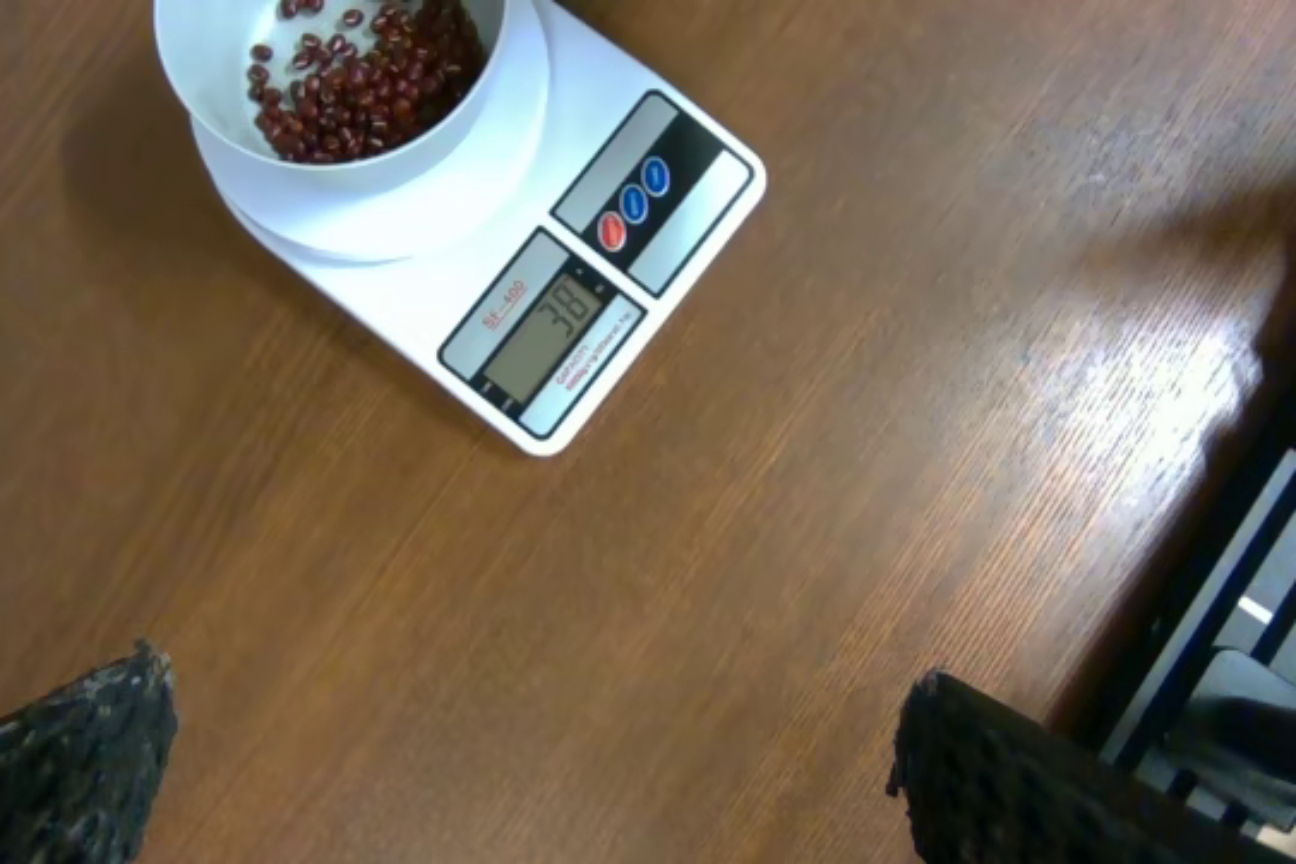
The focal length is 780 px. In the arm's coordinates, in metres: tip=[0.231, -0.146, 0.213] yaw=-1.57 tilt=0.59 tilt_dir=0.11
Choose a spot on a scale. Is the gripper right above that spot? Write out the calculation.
Scale: pixel (517, 265)
Spot straight below the gripper: (583, 588)
Offset right in the picture ≈ -0.027 m
Offset up in the picture ≈ 0.128 m
Picture right, in the arm's axes = (cos(yaw), sin(yaw)) = (cos(-1.57), sin(-1.57)) = (0.001, -1.000)
Picture up, in the arm's axes = (-sin(yaw), cos(yaw)) = (1.000, 0.001)
Move = offset right × picture right + offset up × picture up = -0.027 × (0.001, -1.000) + 0.128 × (1.000, 0.001) = (0.128, 0.027) m
Goal = tip + move = (0.231, -0.146) + (0.128, 0.027) = (0.359, -0.119) m
Distance to move = √(0.128² + 0.027²) = 0.131 m
Lined up (within 0.02 m)? 0.131 ≥ 0.02, so no
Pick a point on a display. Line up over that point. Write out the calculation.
Display: pixel (565, 310)
Spot straight below the gripper: (583, 588)
Offset right in the picture ≈ -0.008 m
Offset up in the picture ≈ 0.111 m
Picture right, in the arm's axes = (cos(yaw), sin(yaw)) = (cos(-1.57), sin(-1.57)) = (0.001, -1.000)
Picture up, in the arm's axes = (-sin(yaw), cos(yaw)) = (1.000, 0.001)
Move = offset right × picture right + offset up × picture up = -0.008 × (0.001, -1.000) + 0.111 × (1.000, 0.001) = (0.111, 0.008) m
Goal = tip + move = (0.231, -0.146) + (0.111, 0.008) = (0.342, -0.138) m
Distance to move = √(0.111² + 0.008²) = 0.111 m
Lined up already (within 0.02 m)? 0.111 ≥ 0.02, so no
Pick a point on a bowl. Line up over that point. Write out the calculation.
Bowl: pixel (193, 39)
Spot straight below the gripper: (583, 588)
Offset right in the picture ≈ -0.138 m
Offset up in the picture ≈ 0.193 m
Picture right, in the arm's axes = (cos(yaw), sin(yaw)) = (cos(-1.57), sin(-1.57)) = (0.001, -1.000)
Picture up, in the arm's axes = (-sin(yaw), cos(yaw)) = (1.000, 0.001)
Move = offset right × picture right + offset up × picture up = -0.138 × (0.001, -1.000) + 0.193 × (1.000, 0.001) = (0.193, 0.138) m
Goal = tip + move = (0.231, -0.146) + (0.193, 0.138) = (0.424, -0.008) m
Distance to move = √(0.193² + 0.138²) = 0.237 m
Lined up already (within 0.02 m)? 0.237 ≥ 0.02, so no
